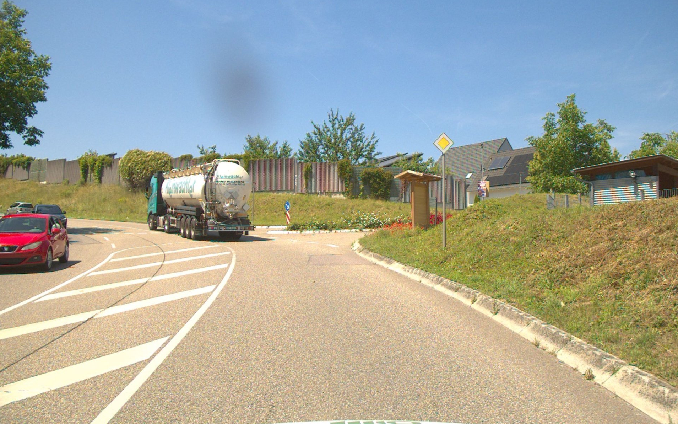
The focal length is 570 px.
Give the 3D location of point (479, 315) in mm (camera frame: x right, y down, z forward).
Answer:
(1976, 1386, 8073)

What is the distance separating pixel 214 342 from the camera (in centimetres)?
663

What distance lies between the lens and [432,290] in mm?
10561

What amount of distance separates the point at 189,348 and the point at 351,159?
51.5m

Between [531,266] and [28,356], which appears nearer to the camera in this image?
[28,356]

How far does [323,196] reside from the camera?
52.2m

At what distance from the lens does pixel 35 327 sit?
301 inches

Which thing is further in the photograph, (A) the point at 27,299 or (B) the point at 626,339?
(A) the point at 27,299

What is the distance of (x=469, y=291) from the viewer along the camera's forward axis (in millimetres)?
9559

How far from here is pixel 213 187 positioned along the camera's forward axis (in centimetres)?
2696

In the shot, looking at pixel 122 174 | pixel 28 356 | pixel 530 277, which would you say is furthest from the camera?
pixel 122 174

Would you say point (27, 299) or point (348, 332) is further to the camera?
point (27, 299)

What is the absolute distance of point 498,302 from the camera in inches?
327

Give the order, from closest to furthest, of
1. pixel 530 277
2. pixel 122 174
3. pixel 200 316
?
pixel 200 316 → pixel 530 277 → pixel 122 174

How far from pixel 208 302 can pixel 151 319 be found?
146 cm

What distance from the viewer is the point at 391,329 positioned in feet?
23.5

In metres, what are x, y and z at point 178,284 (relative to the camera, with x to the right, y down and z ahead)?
(-3.36, 1.43, 12.00)

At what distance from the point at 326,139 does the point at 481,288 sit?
159ft

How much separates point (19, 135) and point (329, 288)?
112ft

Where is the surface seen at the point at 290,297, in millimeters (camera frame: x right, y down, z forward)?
(-844, 1417, 9983)

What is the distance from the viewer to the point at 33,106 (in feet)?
121

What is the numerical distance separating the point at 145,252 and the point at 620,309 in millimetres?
18150

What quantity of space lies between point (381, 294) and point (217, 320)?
3285 mm
